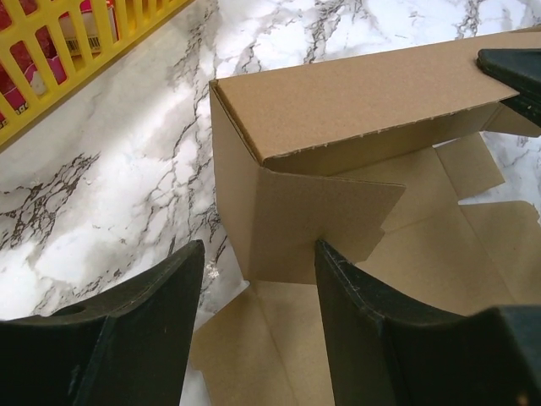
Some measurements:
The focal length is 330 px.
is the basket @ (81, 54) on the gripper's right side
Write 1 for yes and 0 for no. 0
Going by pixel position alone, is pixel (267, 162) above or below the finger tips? Above.
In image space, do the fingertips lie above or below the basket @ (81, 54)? Below.
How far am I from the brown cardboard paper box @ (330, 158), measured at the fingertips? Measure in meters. Roughly 0.102 m.
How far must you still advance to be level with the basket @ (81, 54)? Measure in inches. Roughly 4.7 in.
